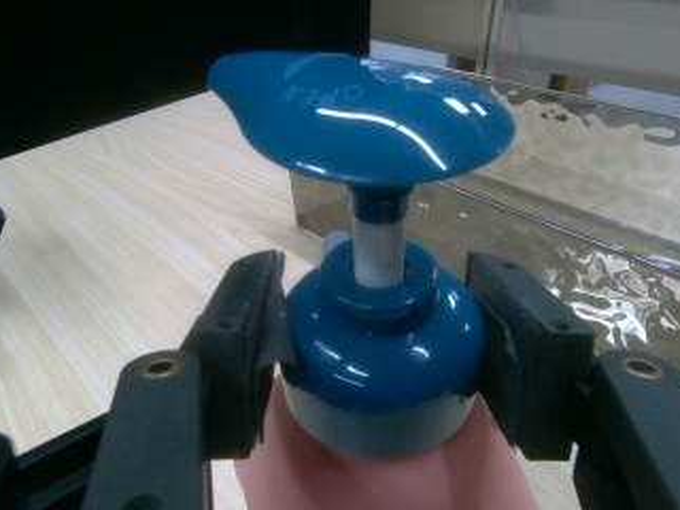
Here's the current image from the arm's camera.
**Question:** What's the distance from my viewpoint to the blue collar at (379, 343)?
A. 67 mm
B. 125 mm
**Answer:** A.

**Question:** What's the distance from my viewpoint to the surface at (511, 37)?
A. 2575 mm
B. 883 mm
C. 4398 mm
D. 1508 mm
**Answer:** D.

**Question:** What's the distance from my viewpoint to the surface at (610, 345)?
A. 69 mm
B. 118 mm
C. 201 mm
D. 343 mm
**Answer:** C.

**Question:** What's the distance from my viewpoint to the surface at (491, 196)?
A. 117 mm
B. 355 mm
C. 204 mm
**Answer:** B.

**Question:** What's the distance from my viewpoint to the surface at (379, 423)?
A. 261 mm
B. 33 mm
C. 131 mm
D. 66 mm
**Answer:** D.

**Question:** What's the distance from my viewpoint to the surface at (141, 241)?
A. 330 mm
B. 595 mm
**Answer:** A.

